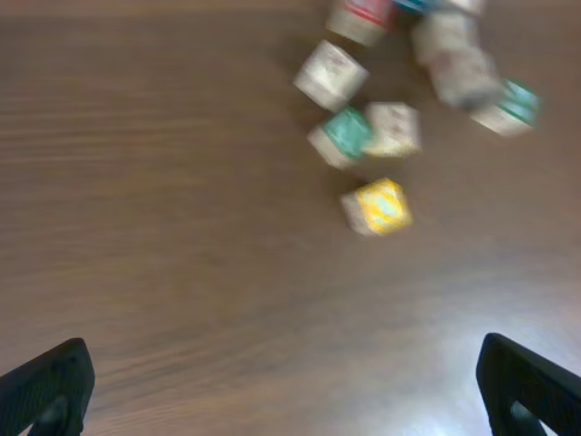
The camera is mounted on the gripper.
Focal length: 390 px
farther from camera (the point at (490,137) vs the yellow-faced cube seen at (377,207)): The point at (490,137).
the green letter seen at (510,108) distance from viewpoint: 0.319 metres.
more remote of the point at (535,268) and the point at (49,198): The point at (535,268).
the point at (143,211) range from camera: 0.277 metres.
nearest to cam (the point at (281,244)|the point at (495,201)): The point at (281,244).
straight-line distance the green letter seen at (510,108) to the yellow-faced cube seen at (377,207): 0.146 metres.
